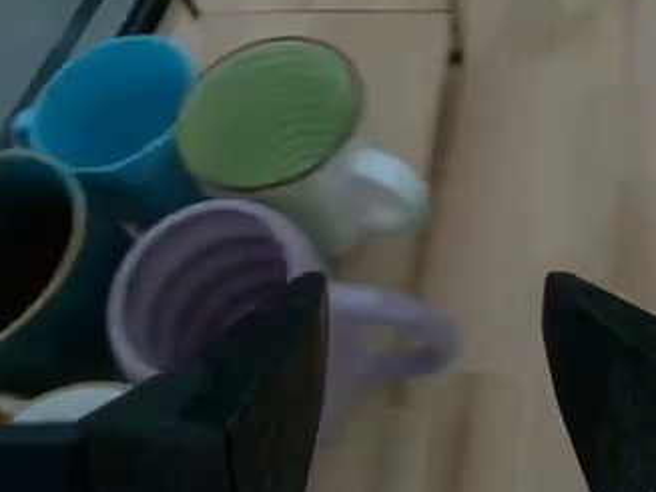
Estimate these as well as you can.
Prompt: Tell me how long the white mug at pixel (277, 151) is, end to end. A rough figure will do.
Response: 117mm

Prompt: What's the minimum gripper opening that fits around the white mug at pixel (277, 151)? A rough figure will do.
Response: 68mm

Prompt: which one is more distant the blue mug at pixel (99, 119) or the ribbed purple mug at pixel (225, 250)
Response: The blue mug

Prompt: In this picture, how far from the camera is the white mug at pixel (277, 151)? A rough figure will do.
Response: 319mm

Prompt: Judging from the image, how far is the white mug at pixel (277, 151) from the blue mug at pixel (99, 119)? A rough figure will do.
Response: 115mm

